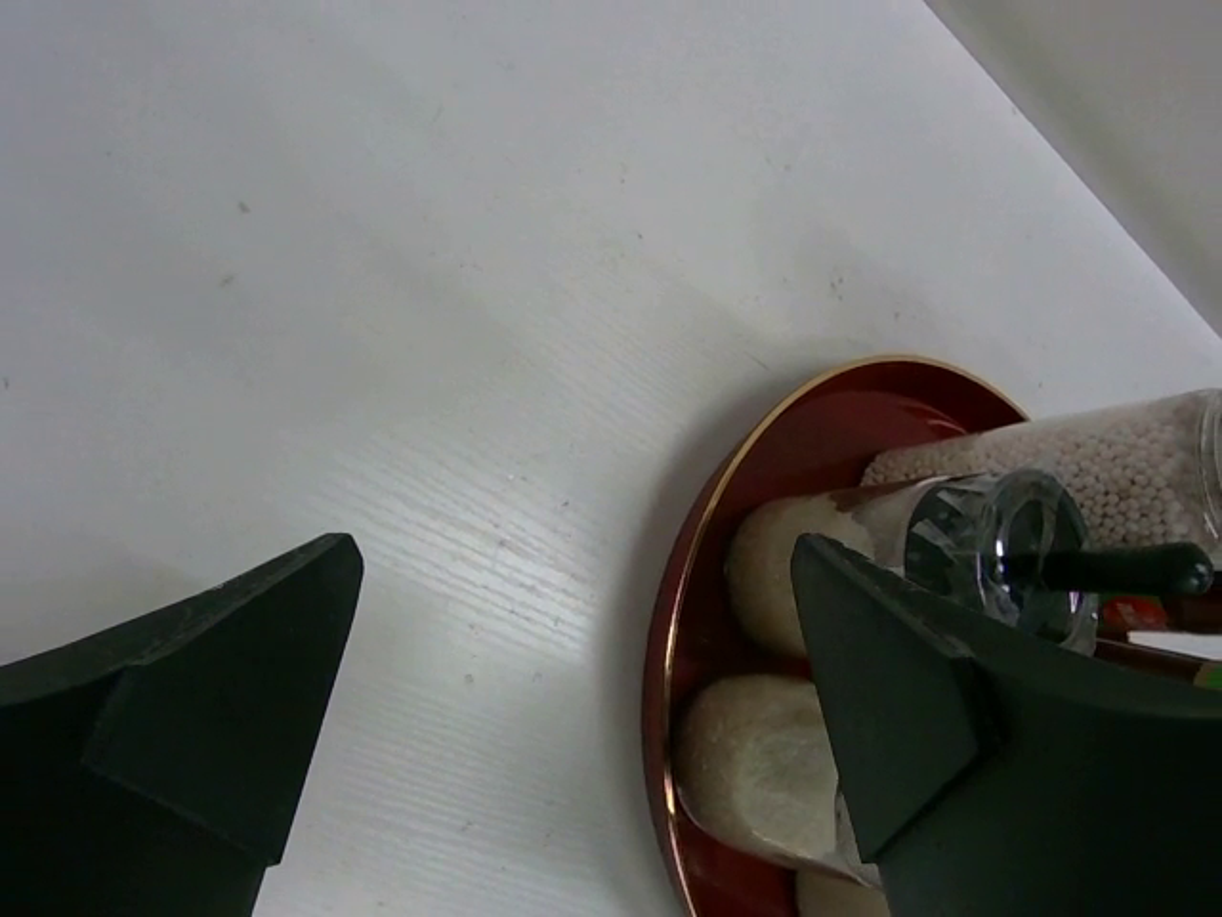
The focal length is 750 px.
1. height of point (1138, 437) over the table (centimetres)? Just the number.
12.0
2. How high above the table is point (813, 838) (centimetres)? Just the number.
5.5
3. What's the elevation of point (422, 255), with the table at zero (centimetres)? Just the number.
0.0
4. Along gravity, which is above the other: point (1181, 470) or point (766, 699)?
point (1181, 470)
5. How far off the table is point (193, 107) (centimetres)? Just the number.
0.0
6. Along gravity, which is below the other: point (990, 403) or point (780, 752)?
point (990, 403)
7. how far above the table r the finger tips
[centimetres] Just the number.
10.6
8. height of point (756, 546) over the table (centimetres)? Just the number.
2.0
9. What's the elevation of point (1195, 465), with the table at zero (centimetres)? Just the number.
13.6
